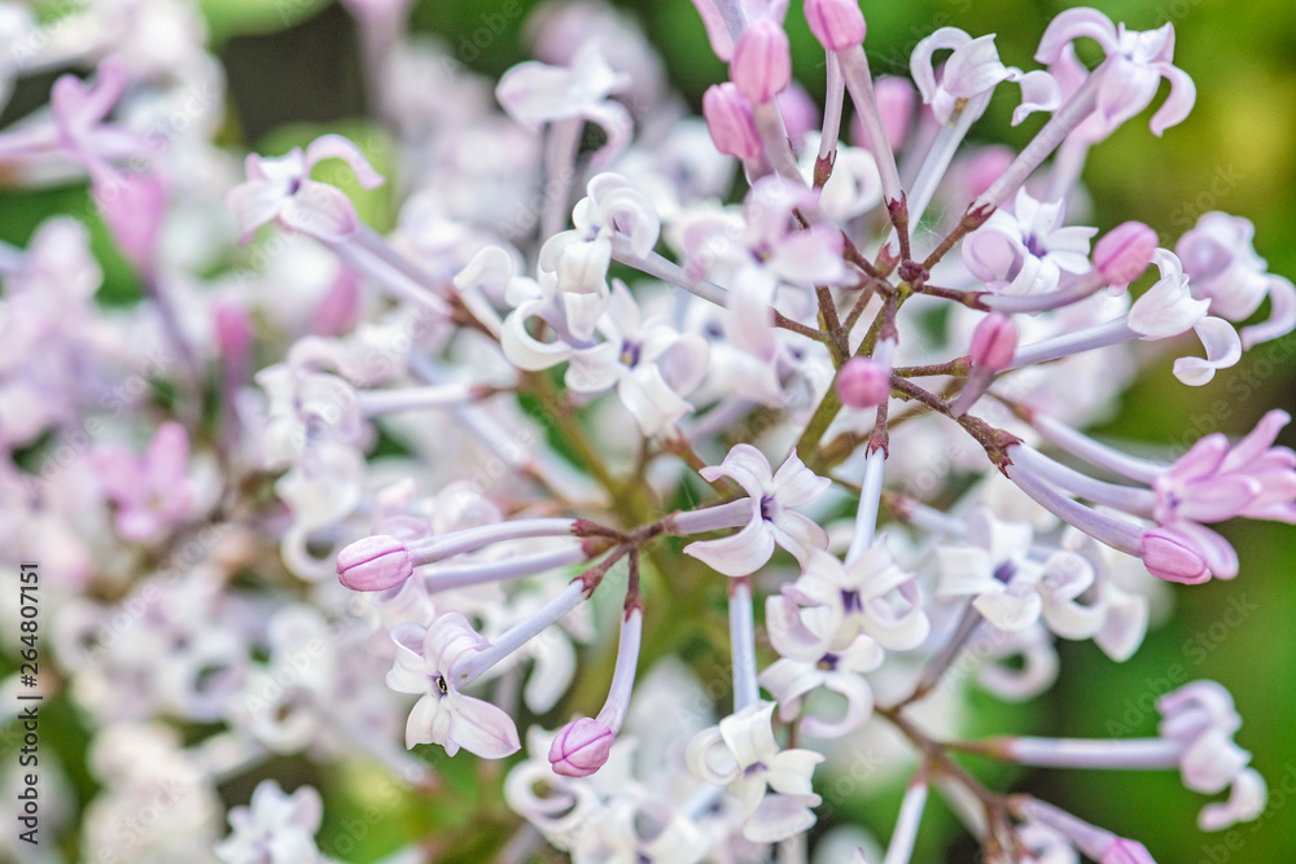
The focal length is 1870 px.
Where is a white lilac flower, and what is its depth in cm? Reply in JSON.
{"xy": [301, 192], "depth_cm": 12.1}
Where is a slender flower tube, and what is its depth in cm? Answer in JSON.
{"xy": [863, 100], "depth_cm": 11.0}
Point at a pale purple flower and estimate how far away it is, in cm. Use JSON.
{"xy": [846, 606], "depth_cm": 10.5}
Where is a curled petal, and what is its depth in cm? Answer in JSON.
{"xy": [736, 551], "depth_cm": 10.6}
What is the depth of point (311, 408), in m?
0.12
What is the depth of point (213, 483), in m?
0.15
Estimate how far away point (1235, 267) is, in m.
0.12
